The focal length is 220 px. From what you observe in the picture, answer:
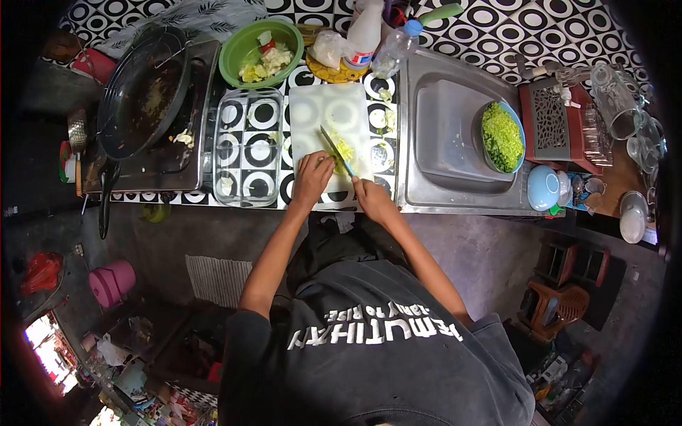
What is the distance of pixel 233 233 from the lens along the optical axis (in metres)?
1.319

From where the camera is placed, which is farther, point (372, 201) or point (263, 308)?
point (372, 201)

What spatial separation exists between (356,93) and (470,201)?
462 millimetres

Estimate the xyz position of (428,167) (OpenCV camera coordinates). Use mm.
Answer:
(265, -116, 609)

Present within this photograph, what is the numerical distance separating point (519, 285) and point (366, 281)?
2631 millimetres

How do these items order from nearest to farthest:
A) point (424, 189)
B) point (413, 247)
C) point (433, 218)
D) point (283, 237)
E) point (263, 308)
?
point (263, 308), point (413, 247), point (283, 237), point (424, 189), point (433, 218)

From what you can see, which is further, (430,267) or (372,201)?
(372,201)

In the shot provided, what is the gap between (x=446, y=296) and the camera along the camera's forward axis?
13.42 inches

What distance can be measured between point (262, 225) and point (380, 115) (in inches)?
41.19

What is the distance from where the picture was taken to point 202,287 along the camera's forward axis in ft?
4.361

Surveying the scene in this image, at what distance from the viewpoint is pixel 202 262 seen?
131.9 centimetres

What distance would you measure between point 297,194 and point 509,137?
1.905 feet

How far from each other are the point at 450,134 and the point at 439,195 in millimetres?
178

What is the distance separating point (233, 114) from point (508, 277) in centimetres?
259.1

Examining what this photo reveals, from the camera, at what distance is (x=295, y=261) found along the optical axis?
561mm

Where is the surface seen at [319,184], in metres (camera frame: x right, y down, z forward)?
(-0.046, -0.049, 0.493)

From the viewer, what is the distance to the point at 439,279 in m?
0.359

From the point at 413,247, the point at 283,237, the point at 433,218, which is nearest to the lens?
the point at 413,247

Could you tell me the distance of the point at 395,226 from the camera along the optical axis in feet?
1.302

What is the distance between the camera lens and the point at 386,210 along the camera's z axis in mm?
414

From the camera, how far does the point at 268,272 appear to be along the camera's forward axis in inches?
14.72

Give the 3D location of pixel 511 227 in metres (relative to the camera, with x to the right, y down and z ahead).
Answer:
(1.649, 0.199, 1.617)

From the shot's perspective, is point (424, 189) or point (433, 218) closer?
point (424, 189)
